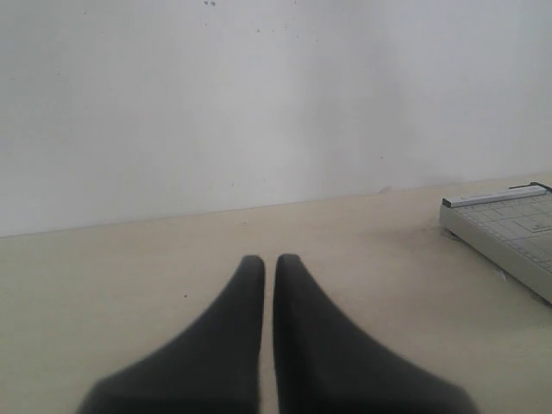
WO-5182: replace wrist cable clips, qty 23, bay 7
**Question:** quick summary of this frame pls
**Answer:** A mostly empty beige surface against a pale wall, with a flat grey board marked with grid lines at the right edge and dark gripper fingers at the bottom.

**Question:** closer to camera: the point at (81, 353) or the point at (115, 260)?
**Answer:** The point at (81, 353).

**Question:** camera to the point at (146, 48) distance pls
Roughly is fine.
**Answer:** Approx. 579 mm.

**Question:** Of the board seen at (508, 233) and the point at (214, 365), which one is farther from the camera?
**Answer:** The board seen at (508, 233).

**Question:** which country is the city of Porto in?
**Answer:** Porto is in Portugal.

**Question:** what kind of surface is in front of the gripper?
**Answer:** a plain beige tabletop

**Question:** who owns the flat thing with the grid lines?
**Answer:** Can't tell who owns it from the photo.

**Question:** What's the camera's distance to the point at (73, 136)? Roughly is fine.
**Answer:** Approx. 601 mm.

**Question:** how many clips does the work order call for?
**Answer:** It calls for 23 wrist cable clips.

